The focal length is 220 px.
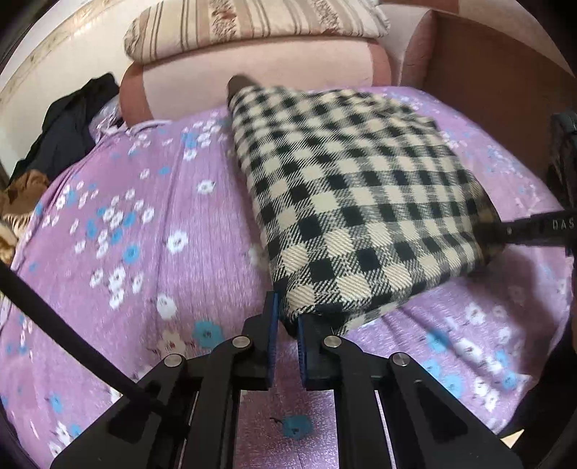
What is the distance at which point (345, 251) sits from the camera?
0.128 metres

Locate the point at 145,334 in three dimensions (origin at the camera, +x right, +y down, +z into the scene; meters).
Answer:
(-0.113, 0.075, 0.139)

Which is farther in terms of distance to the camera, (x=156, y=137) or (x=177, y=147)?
(x=156, y=137)

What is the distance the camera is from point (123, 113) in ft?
1.326

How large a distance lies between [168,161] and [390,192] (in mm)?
307

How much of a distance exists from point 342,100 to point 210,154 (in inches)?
7.75

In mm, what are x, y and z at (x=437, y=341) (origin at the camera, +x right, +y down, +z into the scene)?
(112, 74, 124)

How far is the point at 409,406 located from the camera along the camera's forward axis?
4.2 cm

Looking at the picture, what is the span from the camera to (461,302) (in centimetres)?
13.8

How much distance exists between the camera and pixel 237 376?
63 millimetres

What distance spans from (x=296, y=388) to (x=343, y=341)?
7.0cm

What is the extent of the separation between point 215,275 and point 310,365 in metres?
0.125

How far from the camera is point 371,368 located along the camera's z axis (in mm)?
65

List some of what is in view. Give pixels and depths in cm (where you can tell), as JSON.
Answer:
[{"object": "bed", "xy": [151, 252], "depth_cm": 19.0}, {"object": "padded pink headboard", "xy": [300, 65], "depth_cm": 44.1}, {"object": "striped pillow", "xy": [252, 25]}, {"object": "dark garment", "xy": [71, 122]}, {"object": "checked garment", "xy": [360, 201], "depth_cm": 14.8}]

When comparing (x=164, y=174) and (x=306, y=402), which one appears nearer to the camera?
(x=306, y=402)

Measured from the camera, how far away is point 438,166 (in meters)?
0.172

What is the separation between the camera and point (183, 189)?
24.6 cm

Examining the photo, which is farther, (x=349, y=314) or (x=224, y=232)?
(x=224, y=232)
